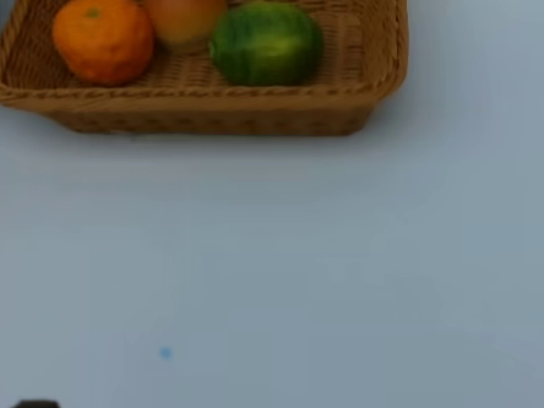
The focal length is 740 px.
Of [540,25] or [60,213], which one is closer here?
[60,213]

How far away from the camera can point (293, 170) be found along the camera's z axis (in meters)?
0.540

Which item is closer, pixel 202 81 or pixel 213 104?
pixel 213 104

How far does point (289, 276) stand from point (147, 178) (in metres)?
0.139

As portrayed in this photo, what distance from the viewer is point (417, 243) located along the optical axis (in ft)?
1.598

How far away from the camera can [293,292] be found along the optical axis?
1.545ft

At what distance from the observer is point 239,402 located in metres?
0.425

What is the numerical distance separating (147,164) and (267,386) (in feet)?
0.677

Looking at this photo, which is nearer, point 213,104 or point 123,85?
point 213,104

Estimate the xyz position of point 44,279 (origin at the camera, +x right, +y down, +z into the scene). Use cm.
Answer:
(-15.0, 5.1, 49.6)

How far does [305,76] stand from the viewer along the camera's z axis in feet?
1.847

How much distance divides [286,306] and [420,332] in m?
0.086

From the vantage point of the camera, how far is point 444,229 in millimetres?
492

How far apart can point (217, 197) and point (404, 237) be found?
0.136 meters

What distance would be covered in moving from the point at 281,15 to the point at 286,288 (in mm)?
205

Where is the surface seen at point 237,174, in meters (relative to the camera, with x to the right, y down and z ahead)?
(-0.025, -0.021, 0.542)

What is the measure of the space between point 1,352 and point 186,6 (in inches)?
11.43

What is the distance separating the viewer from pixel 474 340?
43.6 cm

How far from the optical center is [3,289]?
49.4cm

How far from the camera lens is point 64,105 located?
1.681 feet

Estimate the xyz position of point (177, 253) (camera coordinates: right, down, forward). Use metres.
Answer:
(-0.064, 0.033, 0.501)
